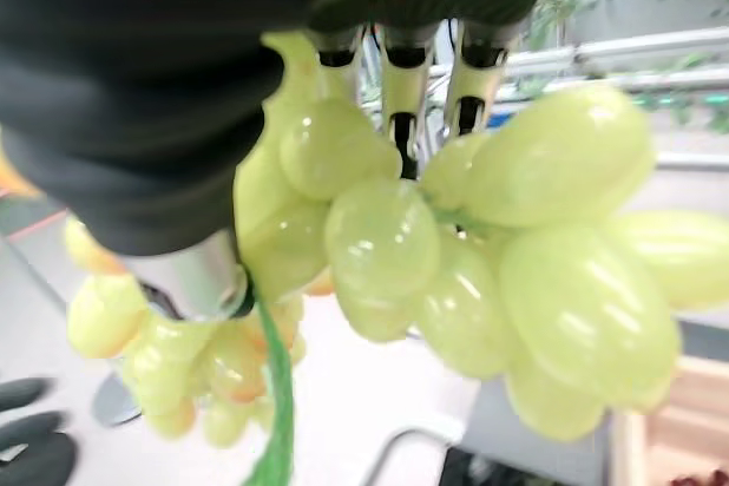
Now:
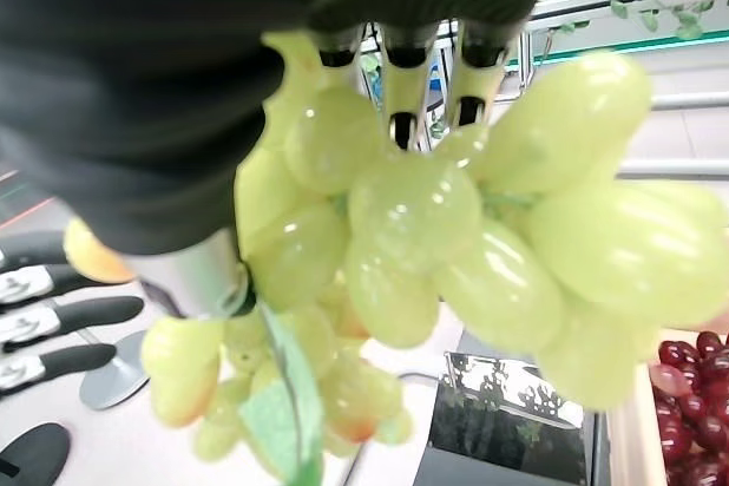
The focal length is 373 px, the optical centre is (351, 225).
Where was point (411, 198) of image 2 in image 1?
moved
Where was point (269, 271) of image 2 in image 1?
moved
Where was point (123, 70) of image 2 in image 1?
on the gripper
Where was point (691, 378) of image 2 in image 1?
out of view
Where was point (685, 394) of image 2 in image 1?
out of view
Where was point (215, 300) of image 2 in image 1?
on the gripper
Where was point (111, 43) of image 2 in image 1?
on the gripper
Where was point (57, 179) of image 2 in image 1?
on the gripper
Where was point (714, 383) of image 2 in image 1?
out of view
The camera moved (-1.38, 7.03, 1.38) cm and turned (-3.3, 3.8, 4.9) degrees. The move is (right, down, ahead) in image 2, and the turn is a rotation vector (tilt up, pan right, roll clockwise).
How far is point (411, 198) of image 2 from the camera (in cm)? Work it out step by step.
Same point in image 1: it moved, so can't triangulate
Depth: about 8.9 cm
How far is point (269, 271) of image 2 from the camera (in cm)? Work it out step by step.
Same point in image 1: it moved, so can't triangulate
Depth: about 10.1 cm
